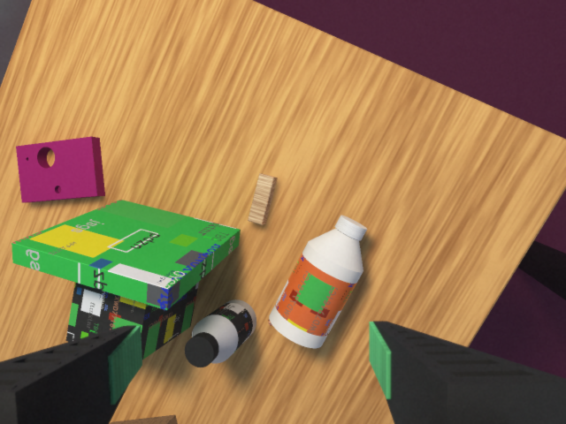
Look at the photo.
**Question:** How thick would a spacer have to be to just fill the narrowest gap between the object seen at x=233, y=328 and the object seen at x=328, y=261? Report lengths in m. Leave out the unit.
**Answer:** 0.029

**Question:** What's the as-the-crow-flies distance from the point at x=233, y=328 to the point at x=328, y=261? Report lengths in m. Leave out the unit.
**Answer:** 0.120

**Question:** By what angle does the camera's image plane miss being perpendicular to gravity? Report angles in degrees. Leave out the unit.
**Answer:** 15

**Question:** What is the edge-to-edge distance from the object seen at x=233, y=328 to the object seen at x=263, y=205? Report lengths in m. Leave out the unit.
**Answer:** 0.095

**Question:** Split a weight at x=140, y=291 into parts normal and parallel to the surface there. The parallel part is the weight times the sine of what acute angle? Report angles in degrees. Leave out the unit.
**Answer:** 13

